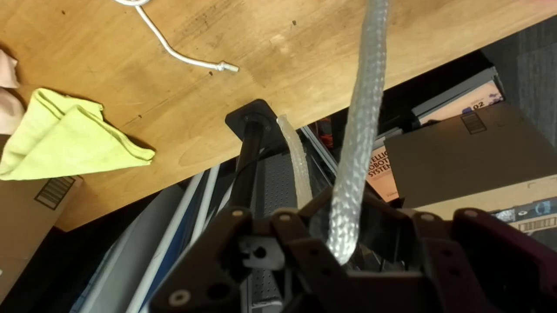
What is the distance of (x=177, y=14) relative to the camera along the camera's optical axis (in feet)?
1.333

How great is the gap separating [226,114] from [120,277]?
1.061 metres

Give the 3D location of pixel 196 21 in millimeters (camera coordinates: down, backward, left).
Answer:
(-176, -411, 108)

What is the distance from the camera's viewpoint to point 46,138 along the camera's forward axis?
19.96 inches

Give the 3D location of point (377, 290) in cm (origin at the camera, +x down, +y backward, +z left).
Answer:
(3.6, -8.8, -2.7)

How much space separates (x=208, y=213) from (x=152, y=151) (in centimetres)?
80.9

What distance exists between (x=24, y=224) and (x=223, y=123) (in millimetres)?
374

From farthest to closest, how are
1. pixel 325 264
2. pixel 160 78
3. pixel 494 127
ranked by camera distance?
pixel 494 127 → pixel 160 78 → pixel 325 264

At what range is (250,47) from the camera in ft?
1.408

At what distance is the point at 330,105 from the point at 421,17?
0.540 feet

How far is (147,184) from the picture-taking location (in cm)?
65.5

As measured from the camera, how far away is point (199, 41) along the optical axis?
0.430m

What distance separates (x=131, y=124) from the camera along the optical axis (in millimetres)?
543

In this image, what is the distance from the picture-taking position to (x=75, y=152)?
1.737ft

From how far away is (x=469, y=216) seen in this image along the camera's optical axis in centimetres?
11.6

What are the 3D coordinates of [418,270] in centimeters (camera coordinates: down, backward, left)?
(3.3, -9.3, -4.0)

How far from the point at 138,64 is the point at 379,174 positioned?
819 millimetres

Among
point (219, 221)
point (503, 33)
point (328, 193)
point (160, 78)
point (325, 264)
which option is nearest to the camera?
point (325, 264)

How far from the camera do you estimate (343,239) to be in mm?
103

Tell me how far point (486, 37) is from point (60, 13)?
0.543m

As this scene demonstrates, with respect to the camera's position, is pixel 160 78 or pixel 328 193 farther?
pixel 160 78

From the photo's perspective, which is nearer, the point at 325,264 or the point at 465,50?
the point at 325,264

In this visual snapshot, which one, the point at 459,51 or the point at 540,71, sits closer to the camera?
the point at 459,51
